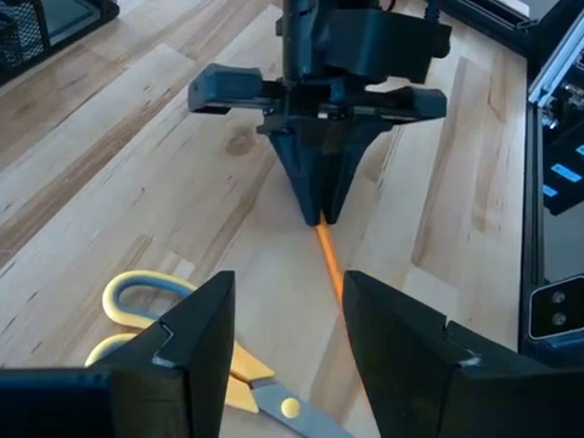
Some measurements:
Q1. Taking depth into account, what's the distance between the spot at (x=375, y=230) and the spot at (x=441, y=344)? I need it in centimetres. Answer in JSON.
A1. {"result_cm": 25.3}

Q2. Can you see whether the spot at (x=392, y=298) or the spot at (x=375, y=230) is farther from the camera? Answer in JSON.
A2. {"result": "spot at (x=375, y=230)"}

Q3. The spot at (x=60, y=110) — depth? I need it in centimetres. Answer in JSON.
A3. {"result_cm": 27.2}

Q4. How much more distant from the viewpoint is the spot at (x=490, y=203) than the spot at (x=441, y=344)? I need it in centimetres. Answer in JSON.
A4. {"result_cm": 31.4}

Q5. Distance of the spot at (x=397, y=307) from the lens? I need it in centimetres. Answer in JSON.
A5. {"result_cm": 8.2}

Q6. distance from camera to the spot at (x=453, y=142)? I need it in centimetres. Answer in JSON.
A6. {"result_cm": 41.1}

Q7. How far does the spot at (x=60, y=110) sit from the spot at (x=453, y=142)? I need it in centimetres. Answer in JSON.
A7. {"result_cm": 35.8}

